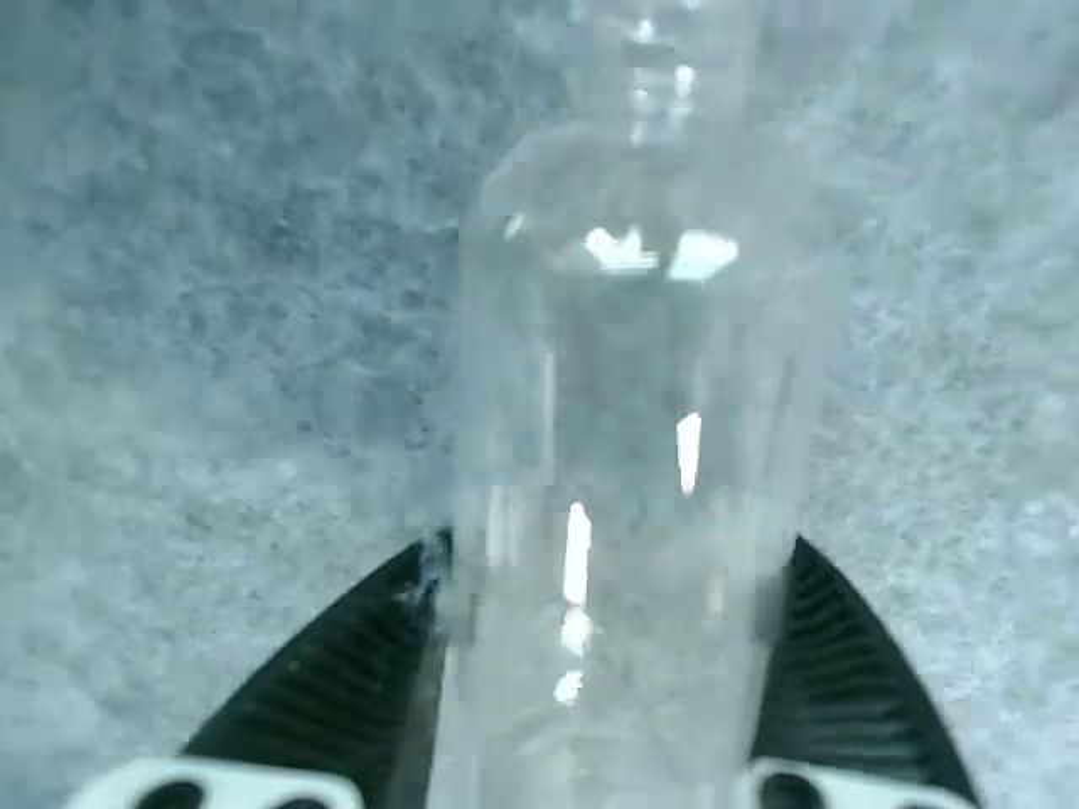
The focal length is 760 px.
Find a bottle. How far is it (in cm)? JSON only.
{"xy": [649, 295], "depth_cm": 10.6}
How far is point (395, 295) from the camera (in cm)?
11.8
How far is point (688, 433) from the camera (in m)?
0.114
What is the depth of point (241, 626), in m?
0.148
